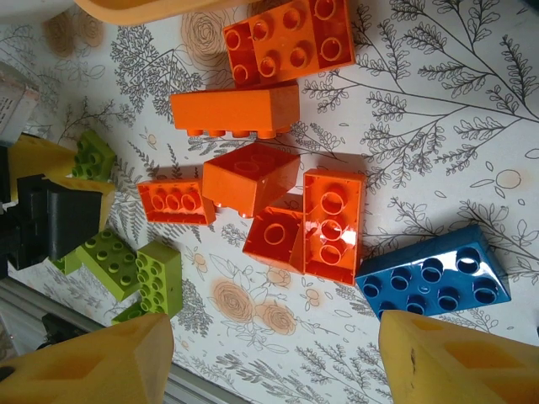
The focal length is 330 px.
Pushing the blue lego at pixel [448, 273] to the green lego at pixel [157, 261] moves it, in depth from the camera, farther
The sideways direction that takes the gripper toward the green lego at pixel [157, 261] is left.
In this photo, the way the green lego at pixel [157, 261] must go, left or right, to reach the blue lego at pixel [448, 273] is right.
